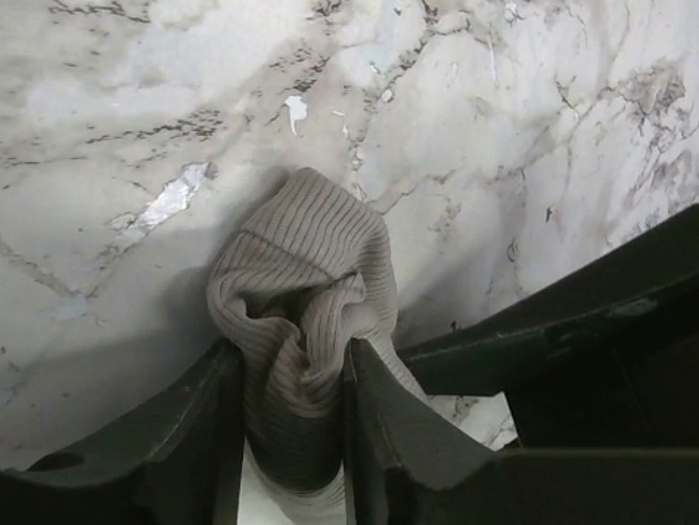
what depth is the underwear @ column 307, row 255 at 5.6 inches.
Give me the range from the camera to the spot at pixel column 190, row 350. 5.7 inches.
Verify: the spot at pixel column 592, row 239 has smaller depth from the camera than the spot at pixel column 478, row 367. No.
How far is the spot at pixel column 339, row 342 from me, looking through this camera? 5.5 inches.
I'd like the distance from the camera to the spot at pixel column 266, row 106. 5.5 inches.
